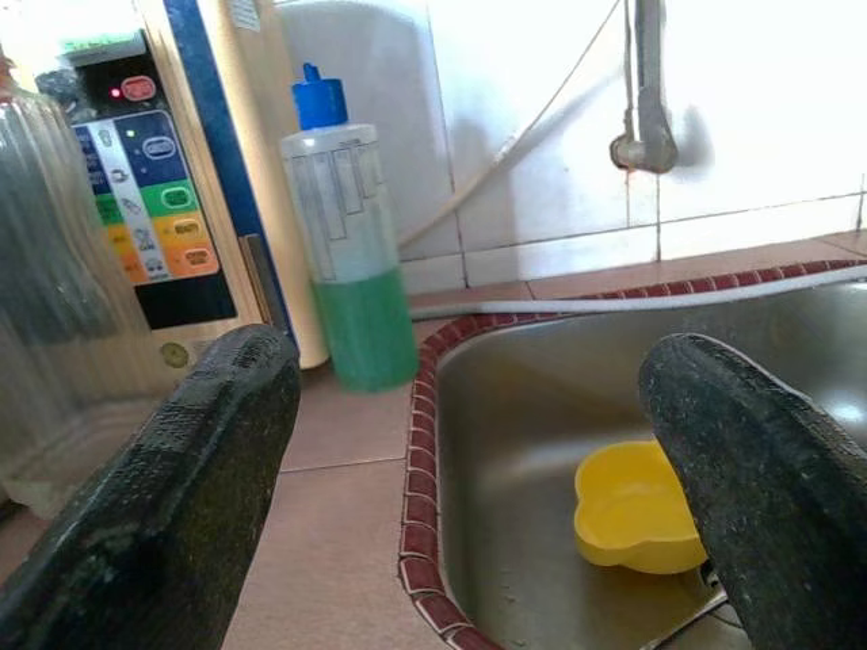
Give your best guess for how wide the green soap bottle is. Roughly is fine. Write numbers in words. Six centimetres.
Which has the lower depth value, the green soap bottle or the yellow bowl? The green soap bottle.
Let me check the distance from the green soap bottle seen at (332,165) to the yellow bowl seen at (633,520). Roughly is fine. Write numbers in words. Thirty-two centimetres.
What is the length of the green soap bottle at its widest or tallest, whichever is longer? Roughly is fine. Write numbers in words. Twenty-one centimetres.
